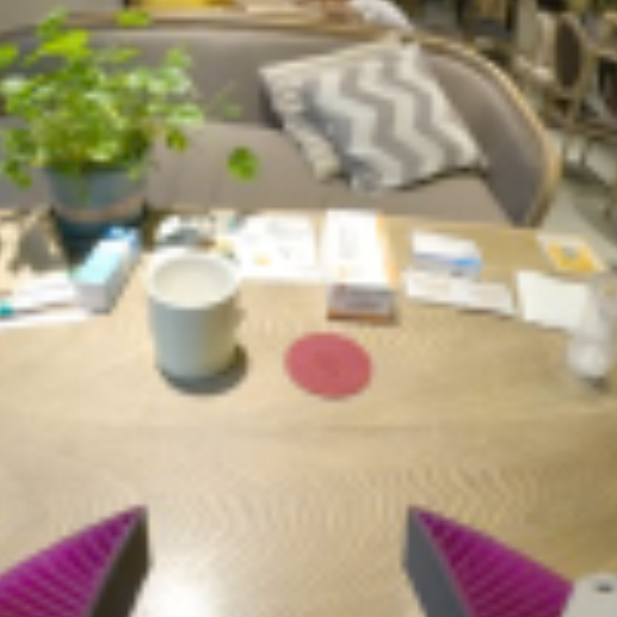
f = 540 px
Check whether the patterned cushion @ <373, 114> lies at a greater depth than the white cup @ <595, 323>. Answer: Yes.
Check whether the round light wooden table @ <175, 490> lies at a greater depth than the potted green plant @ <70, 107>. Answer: No.
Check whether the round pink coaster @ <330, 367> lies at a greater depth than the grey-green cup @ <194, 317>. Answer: Yes.
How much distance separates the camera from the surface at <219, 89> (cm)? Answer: About 149.5 centimeters.
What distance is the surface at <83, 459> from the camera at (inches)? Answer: About 16.7 inches.
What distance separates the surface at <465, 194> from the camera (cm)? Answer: About 135.8 centimeters.
